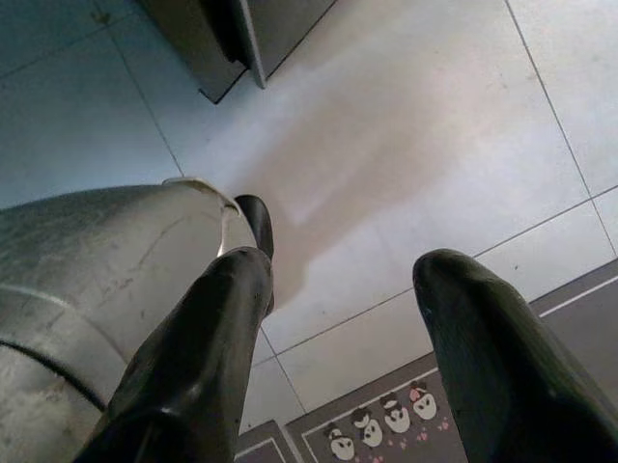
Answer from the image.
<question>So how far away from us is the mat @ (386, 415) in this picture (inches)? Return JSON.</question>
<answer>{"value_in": 24.5}</answer>
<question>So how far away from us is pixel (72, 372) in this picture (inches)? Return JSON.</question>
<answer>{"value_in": 3.7}</answer>
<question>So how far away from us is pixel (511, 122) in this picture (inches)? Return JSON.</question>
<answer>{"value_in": 23.9}</answer>
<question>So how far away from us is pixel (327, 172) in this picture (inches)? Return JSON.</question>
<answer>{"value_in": 23.6}</answer>
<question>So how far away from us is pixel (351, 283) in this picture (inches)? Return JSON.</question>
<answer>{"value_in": 24.4}</answer>
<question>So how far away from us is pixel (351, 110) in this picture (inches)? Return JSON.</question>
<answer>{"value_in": 23.2}</answer>
